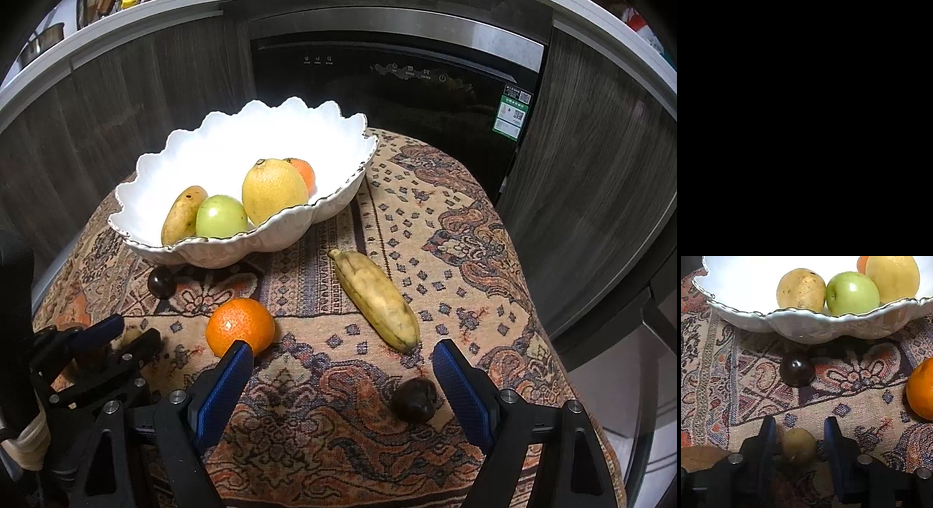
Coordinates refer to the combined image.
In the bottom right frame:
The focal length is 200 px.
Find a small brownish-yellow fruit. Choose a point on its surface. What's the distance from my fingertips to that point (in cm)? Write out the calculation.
Where the fingertips would meet: at (799, 423), depth ≈ 13.1 cm
Small brownish-yellow fruit: at (799, 445), depth ≈ 11.4 cm
Ahead = object depth - fingertip depth = 11.4 - 13.1 = -1.7 cm
Right of the fingertips ≈ 0.0 cm
Down from the fingertips ≈ 1.0 cm
Distance = √(ahead² + right² + down²) = √((-1.7)² + 0.0² + 1.0²) = 2.0 cm
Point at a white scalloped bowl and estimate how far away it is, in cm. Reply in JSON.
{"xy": [743, 274], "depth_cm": 22.4}
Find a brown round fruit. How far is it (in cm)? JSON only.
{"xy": [691, 459], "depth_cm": 9.0}
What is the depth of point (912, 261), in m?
0.14
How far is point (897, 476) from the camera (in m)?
0.07
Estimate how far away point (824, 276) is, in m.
0.23
